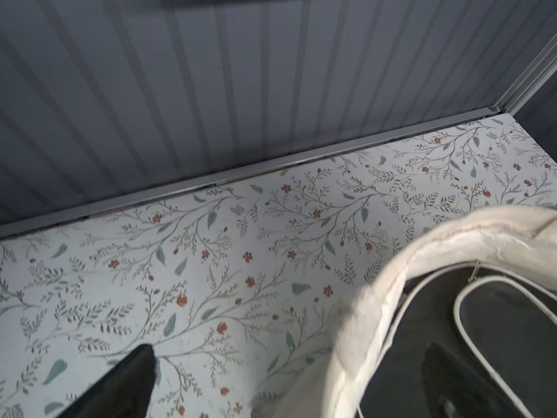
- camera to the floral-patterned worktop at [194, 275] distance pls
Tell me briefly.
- It's roughly 0.443 metres from the lens.
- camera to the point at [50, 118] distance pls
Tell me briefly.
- It's roughly 0.364 metres from the lens.
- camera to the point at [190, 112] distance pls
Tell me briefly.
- It's roughly 0.418 metres from the lens.
